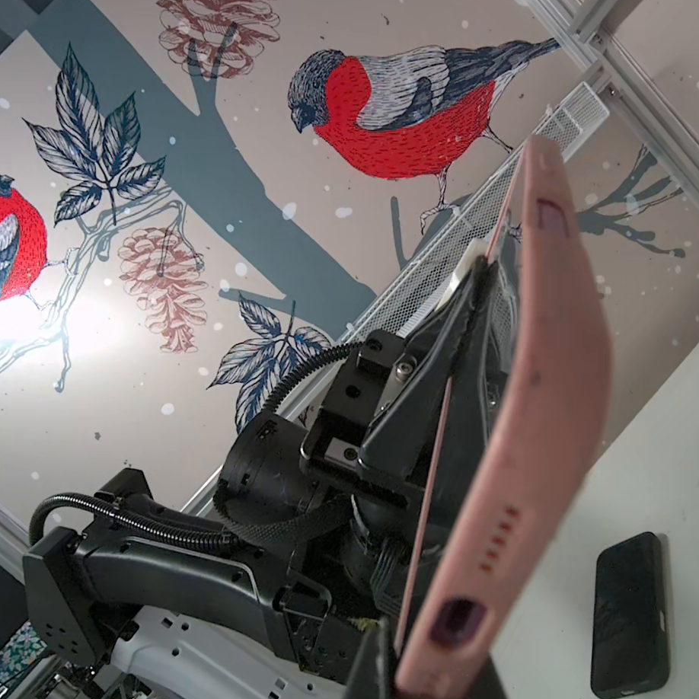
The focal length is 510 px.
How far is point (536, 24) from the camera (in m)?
0.75
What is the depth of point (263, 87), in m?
0.71
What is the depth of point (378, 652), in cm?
8.3
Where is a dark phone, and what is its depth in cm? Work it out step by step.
Location: (631, 621)
Opposite edges: (629, 538), (629, 694)
Span in pixels = 694 - 538 = 156 px
True span ≈ 14.3 cm
Depth = focal length × true span / span in pixels = 510 × 14.3 / 156 = 46.8 cm
